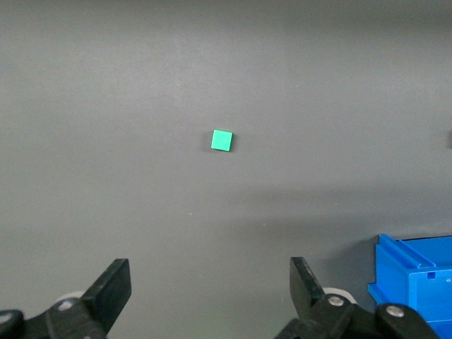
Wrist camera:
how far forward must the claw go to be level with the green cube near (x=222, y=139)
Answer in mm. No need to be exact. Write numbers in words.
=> three hundred eighty-four millimetres
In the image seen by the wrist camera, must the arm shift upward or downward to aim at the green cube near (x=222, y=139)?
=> up
